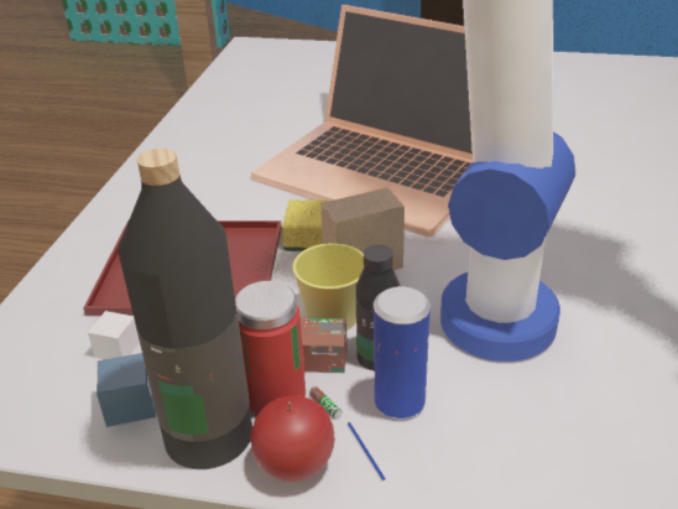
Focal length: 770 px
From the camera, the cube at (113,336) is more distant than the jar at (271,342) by 0.12 metres.
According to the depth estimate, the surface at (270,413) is 0.70 metres from the camera.
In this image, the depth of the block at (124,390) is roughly 0.76 metres.
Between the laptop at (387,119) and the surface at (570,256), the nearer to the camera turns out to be the surface at (570,256).
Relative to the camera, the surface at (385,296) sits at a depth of 0.72 metres.
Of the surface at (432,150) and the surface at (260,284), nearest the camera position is the surface at (260,284).
